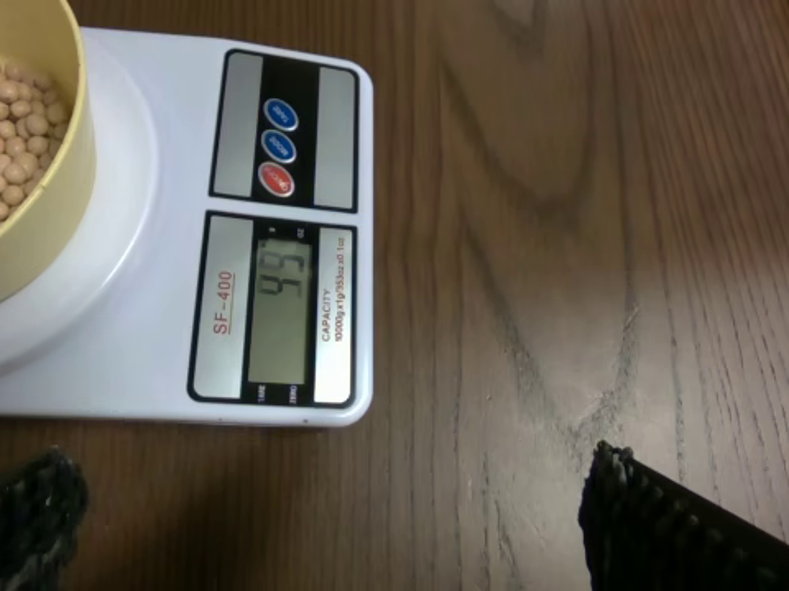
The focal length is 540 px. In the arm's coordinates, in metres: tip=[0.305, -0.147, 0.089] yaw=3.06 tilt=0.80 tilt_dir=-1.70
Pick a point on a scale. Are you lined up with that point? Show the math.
Scale: pixel (191, 319)
Spot straight below the gripper: (320, 485)
Error right in the image ≈ -0.044 m
Error up in the image ≈ 0.053 m
Image right, in the arm's axes = (cos(yaw), sin(yaw)) = (cos(3.06), sin(3.06)) = (-0.997, 0.082)
Image up, in the arm's axes = (-sin(yaw), cos(yaw)) = (-0.082, -0.997)
Move = error right × image right + error up × image up = -0.044 × (-0.997, 0.082) + 0.053 × (-0.082, -0.997) = (0.040, -0.056) m
Target = tip + move = (0.305, -0.147) + (0.040, -0.056) = (0.345, -0.203) m
Length of the move = √(0.040² + (-0.056)²) = 0.069 m
Lined up (within 0.02 m)? 0.069 ≥ 0.02, so no
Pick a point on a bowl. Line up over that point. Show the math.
Bowl: pixel (27, 30)
Spot straight below the gripper: (320, 485)
Error right in the image ≈ -0.097 m
Error up in the image ≈ 0.136 m
Image right, in the arm's axes = (cos(yaw), sin(yaw)) = (cos(3.06), sin(3.06)) = (-0.997, 0.082)
Image up, in the arm's axes = (-sin(yaw), cos(yaw)) = (-0.082, -0.997)
Move = error right × image right + error up × image up = -0.097 × (-0.997, 0.082) + 0.136 × (-0.082, -0.997) = (0.086, -0.144) m
Target = tip + move = (0.305, -0.147) + (0.086, -0.144) = (0.391, -0.291) m
Length of the move = √(0.086² + (-0.144)²) = 0.168 m
Already lined up (within 0.02 m)? 0.168 ≥ 0.02, so no
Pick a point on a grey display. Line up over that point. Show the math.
Grey display: pixel (281, 270)
Spot straight below the gripper: (320, 485)
Error right in the image ≈ -0.016 m
Error up in the image ≈ 0.073 m
Image right, in the arm's axes = (cos(yaw), sin(yaw)) = (cos(3.06), sin(3.06)) = (-0.997, 0.082)
Image up, in the arm's axes = (-sin(yaw), cos(yaw)) = (-0.082, -0.997)
Move = error right × image right + error up × image up = -0.016 × (-0.997, 0.082) + 0.073 × (-0.082, -0.997) = (0.010, -0.074) m
Target = tip + move = (0.305, -0.147) + (0.010, -0.074) = (0.315, -0.221) m
Length of the move = √(0.010² + (-0.074)²) = 0.075 m
Already lined up (within 0.02 m)? 0.075 ≥ 0.02, so no
